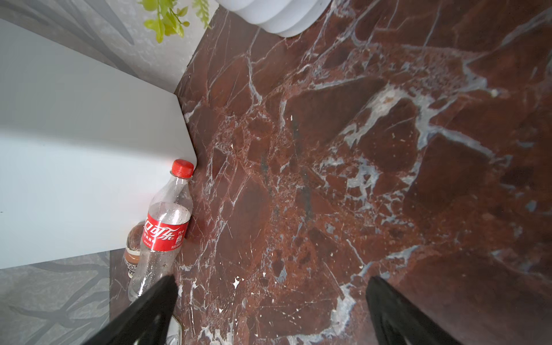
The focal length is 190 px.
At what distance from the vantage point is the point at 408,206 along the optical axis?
131 mm

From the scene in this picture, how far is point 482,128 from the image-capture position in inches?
4.39

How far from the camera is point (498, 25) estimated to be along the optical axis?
0.367 feet

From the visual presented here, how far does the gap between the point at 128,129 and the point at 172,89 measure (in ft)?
0.682

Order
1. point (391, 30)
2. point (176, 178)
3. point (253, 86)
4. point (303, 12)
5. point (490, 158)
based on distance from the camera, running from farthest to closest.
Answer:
1. point (176, 178)
2. point (253, 86)
3. point (303, 12)
4. point (391, 30)
5. point (490, 158)

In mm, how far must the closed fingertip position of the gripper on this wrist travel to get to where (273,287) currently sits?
122

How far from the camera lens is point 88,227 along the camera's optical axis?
0.313 metres

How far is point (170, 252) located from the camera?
0.999ft

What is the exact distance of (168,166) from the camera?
0.297 meters

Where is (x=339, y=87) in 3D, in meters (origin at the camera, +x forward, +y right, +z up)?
(0.173, 0.063, 0.072)

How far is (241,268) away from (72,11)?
465 mm

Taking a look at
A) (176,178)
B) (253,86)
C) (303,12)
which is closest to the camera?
(303,12)

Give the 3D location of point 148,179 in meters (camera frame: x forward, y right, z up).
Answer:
(0.296, -0.183, -0.008)

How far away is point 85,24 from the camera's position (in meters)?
0.334

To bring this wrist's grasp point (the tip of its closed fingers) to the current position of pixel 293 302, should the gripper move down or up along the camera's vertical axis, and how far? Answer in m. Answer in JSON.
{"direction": "down", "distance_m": 0.063}

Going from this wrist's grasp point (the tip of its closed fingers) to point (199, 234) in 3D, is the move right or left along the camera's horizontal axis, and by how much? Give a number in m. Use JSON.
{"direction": "left", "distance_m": 0.108}

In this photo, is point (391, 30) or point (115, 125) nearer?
point (391, 30)

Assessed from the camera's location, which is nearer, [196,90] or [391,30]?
[391,30]

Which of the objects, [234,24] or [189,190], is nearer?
[234,24]

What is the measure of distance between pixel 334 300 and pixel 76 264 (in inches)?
37.41

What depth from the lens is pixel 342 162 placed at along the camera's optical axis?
0.165 m

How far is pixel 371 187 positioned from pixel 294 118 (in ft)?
0.325

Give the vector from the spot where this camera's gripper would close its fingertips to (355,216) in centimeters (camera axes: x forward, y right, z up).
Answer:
(5.9, 7.0, 1.9)

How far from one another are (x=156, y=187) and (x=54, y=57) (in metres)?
0.212

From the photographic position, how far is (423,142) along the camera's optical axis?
5.09 inches

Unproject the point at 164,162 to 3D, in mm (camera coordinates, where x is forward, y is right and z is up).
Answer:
(288, -155, 16)

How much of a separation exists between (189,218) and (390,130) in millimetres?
293
